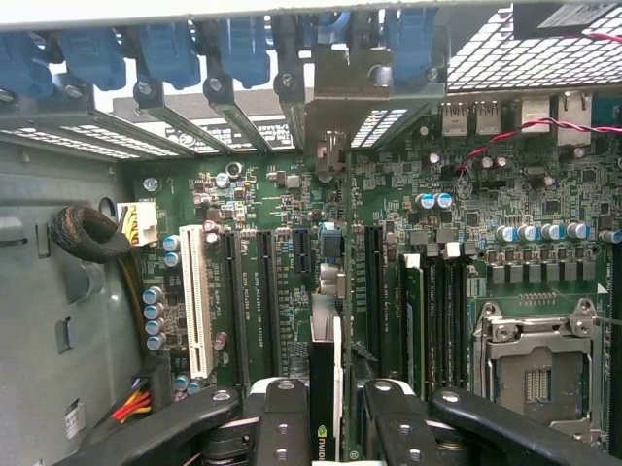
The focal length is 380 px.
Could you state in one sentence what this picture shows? The picture shows a black robotic gripper holding an expansion card inside an open computer case.
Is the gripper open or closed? The gripper is closed around a card.
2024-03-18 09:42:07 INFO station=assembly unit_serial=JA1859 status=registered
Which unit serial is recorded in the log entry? The recorded unit serial is JA1859.
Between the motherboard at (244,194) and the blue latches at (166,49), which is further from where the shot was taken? motherboard
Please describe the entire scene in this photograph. The photograph shows the interior of an open computer case, with a large green circuit board bearing expansion slots, memory slots, capacitors and a processor socket. Blue plastic latches run along the top near the metal slot brackets, and bundled cables lie on the left. At the bottom, a black gripper holds a card with a metal bracket above the slots.
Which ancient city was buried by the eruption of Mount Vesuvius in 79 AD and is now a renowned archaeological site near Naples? The city was Pompeii.
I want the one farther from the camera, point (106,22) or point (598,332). point (598,332)
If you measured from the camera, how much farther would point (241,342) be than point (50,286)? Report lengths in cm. 6.5
